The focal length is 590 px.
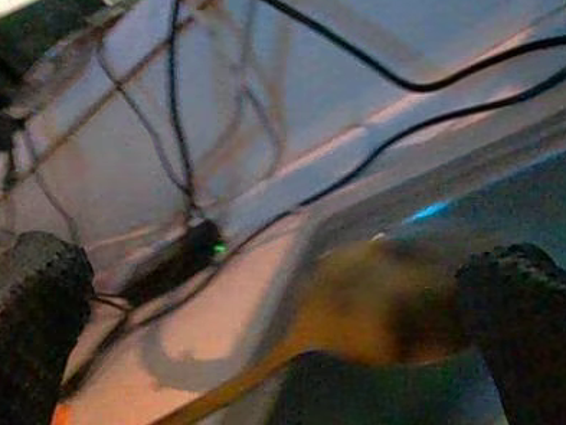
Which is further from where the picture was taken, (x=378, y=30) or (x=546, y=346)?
(x=378, y=30)

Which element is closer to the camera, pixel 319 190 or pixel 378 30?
pixel 378 30

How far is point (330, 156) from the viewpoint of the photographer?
50.1cm

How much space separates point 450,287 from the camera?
0.430 feet

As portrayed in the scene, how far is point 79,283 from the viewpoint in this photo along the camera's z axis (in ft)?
0.303

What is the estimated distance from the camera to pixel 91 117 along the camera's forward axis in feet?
1.862

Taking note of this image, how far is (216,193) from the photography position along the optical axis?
0.572m

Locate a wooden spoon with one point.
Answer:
(357, 319)

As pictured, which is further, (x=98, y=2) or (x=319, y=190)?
(x=98, y=2)

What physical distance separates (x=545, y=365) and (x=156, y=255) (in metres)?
0.577

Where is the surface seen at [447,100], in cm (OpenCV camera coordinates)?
(12.0, -8.2, 43.1)

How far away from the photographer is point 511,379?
89mm

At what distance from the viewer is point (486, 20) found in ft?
1.292

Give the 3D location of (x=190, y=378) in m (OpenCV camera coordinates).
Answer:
(-0.068, 0.122, 0.418)

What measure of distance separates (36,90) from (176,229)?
20.4 centimetres

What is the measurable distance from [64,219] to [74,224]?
1.6 centimetres

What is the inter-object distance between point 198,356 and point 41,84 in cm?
28.6

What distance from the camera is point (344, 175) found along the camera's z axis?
0.502m
